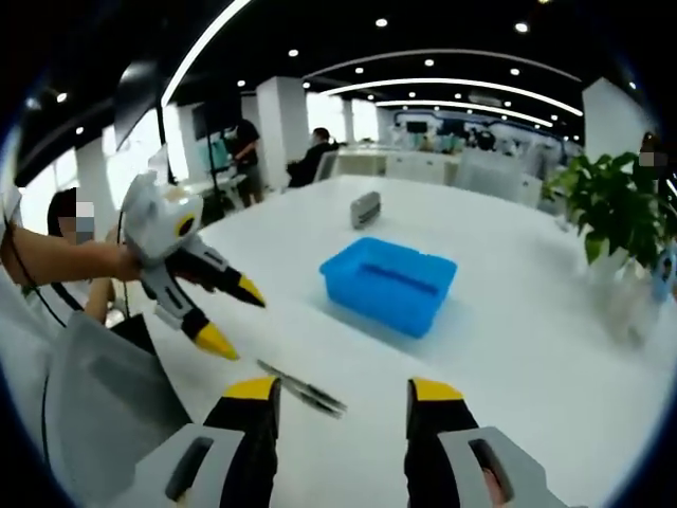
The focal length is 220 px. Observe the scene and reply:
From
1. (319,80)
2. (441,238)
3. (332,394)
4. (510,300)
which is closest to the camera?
(332,394)

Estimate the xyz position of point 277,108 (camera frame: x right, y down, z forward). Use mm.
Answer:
(-1074, -2718, 2943)

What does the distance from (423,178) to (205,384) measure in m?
2.69

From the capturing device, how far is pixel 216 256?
0.23 metres

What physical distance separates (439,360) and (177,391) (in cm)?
33.2

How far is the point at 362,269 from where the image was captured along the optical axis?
39.6 cm

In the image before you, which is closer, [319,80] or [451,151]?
[319,80]

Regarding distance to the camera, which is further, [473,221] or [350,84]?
[350,84]

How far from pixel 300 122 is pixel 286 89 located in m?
0.72

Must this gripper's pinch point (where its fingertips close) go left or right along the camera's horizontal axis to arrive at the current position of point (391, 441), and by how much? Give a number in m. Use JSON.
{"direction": "right", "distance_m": 0.043}

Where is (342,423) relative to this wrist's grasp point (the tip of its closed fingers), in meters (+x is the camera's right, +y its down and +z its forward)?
(-0.004, 0.087, 0.056)

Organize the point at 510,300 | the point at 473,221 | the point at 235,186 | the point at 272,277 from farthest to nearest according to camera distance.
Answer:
the point at 235,186 > the point at 473,221 > the point at 272,277 > the point at 510,300

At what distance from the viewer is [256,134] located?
2.06 m

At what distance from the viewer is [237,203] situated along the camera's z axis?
2.20 meters

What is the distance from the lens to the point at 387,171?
257.1cm

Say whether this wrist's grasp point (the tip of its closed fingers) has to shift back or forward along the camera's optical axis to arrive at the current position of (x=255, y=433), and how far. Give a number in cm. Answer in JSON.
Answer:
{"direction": "back", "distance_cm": 7.0}

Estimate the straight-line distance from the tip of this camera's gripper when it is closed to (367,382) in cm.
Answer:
11.4

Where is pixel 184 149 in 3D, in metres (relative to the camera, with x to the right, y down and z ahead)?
(-2.739, -2.105, 2.783)

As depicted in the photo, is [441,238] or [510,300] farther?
[441,238]

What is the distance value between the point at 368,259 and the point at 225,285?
0.24 metres

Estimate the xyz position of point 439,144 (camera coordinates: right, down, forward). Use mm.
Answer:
(2213, -2849, 4158)

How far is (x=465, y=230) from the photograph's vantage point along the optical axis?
1.686 ft

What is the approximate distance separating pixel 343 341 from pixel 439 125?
5.50 meters

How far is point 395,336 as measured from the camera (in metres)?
0.27

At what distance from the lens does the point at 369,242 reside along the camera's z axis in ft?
1.25

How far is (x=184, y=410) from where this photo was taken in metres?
0.18

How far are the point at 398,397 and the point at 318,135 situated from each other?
2.04 m
